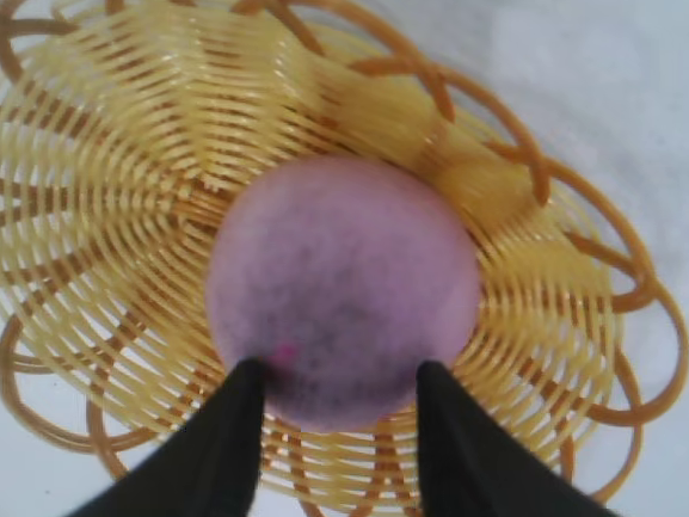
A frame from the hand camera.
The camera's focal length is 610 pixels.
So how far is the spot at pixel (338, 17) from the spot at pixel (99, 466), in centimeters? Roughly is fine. 18 centimeters
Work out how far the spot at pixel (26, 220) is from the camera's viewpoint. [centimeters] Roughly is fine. 15 centimeters
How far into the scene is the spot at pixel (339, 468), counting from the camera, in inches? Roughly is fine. 7 inches
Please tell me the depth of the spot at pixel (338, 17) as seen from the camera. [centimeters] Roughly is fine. 16 centimeters
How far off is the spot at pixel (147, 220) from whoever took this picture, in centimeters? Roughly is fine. 16 centimeters
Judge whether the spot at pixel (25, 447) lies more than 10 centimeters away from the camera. Yes
